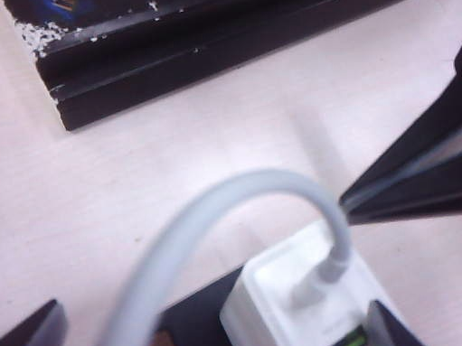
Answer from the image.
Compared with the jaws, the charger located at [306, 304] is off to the right.
